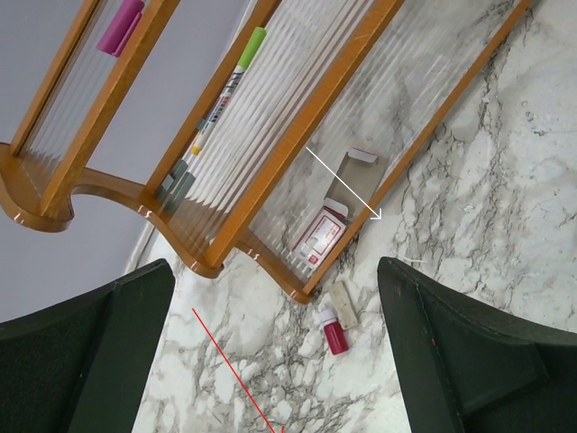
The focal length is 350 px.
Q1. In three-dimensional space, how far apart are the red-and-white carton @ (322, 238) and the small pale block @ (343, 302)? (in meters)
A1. 0.079 m

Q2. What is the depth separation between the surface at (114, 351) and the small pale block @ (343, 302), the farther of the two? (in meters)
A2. 0.314 m

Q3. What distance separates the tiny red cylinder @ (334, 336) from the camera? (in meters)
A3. 0.403 m

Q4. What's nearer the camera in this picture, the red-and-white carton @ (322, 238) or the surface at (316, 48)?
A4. the surface at (316, 48)

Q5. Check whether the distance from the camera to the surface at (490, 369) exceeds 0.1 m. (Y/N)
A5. N

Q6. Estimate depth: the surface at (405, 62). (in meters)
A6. 0.436 m

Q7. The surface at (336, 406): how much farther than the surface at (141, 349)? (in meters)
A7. 0.291 m

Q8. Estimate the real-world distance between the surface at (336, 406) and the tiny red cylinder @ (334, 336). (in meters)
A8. 0.083 m

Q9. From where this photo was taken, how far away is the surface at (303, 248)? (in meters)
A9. 0.438 m

